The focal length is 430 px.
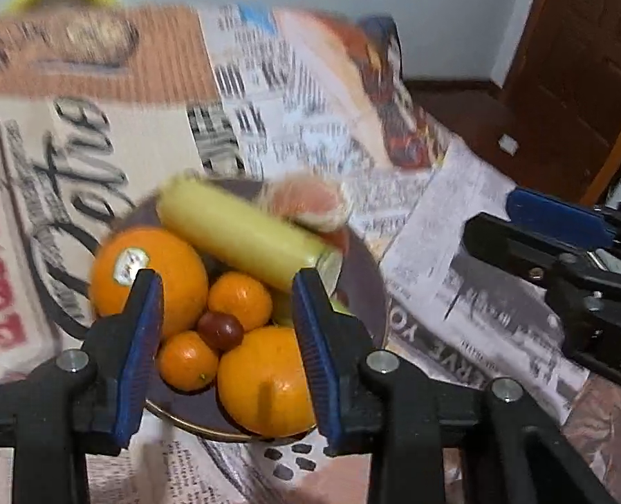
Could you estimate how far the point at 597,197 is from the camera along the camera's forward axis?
1109mm

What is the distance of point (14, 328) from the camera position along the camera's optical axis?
0.203m

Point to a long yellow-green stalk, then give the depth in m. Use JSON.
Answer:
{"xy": [243, 236], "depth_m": 0.227}

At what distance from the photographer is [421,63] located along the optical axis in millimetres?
1767

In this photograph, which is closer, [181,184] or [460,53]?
[181,184]

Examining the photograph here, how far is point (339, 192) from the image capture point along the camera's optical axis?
0.797 ft

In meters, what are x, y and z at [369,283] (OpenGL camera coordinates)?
(0.041, -0.023, -0.296)

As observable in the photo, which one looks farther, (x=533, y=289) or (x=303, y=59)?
(x=303, y=59)

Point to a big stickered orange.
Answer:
[166, 269]

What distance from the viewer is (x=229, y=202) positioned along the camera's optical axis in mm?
234

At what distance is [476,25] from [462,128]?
54.1cm

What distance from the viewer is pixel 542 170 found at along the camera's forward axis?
5.596 feet

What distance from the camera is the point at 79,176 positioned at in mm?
312

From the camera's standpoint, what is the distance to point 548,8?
1578 mm

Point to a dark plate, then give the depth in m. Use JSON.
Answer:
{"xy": [375, 301], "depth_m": 0.288}

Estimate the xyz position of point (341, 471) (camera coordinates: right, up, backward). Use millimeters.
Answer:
(23, -126, -222)

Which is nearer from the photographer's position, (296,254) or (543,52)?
(296,254)

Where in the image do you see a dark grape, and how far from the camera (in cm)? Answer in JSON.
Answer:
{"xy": [220, 330], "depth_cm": 21.3}

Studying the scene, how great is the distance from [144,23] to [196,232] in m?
0.413

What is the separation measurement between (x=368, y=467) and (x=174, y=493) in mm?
108

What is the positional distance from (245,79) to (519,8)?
6.467 ft
